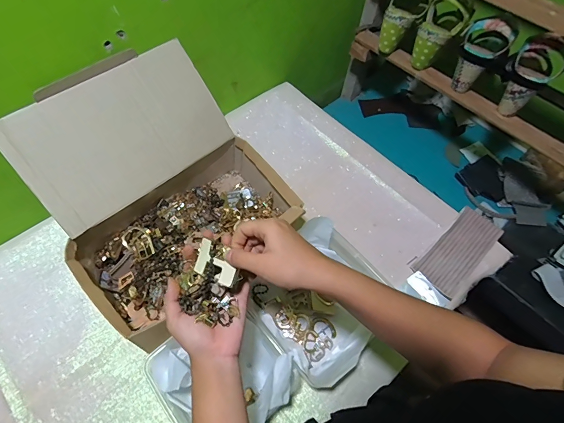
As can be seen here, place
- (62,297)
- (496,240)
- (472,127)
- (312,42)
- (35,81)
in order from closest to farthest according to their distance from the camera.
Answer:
(35,81) → (62,297) → (496,240) → (312,42) → (472,127)

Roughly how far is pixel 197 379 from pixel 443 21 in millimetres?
920

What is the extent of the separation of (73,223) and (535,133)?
2.730 feet

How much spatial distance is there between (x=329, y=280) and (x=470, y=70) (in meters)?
0.569

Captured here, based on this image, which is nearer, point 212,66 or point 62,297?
point 62,297

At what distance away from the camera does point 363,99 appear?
107.3 cm

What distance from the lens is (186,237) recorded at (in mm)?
603

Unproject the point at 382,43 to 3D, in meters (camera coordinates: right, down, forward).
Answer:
(0.224, -0.378, 0.777)

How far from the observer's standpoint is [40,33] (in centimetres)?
45.2

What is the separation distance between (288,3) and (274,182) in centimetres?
39.9

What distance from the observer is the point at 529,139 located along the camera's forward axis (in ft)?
2.266

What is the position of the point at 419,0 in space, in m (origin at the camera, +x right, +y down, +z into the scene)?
(0.282, -0.433, 0.710)

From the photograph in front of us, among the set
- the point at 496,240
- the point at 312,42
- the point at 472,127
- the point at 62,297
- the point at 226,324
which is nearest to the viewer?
the point at 226,324

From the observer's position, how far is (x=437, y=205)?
0.712 metres

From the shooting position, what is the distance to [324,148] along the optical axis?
2.546 ft

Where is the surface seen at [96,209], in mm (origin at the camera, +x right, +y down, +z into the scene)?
(-287, -3, 530)

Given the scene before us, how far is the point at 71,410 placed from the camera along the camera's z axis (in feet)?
1.638

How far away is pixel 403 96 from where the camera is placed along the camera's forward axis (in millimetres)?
1104

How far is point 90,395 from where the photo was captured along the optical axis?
0.511 metres

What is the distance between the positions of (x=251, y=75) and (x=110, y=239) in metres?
0.455

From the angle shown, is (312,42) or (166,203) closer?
(166,203)

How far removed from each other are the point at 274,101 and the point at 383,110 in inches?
15.69

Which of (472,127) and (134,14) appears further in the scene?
(472,127)
